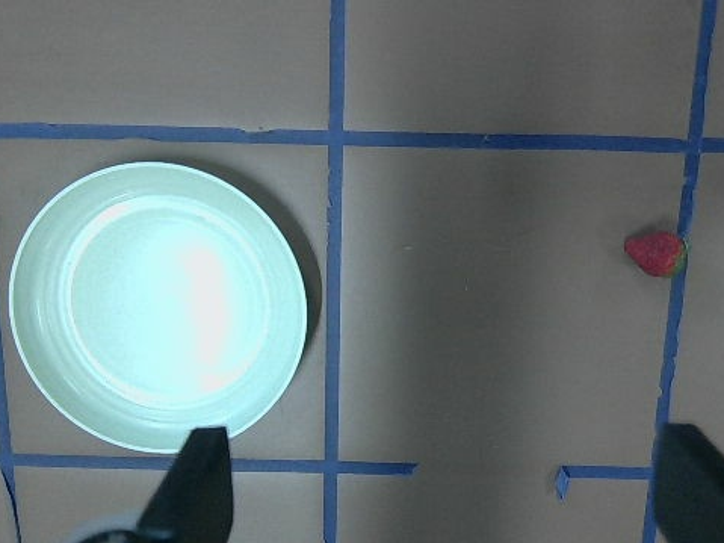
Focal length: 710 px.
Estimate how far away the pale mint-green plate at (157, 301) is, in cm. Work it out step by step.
Physical size ≈ 19.8 cm
Edges: (17, 344), (297, 267)
Size in pixels = √((297 - 17)² + (344 - 267)²) = 290 px
Distance = focal length · physical size / size in pixels = 710 · 19.8 / 290 = 48.5 cm
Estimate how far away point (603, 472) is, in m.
0.519
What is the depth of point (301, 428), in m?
0.512
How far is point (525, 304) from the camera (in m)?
0.493
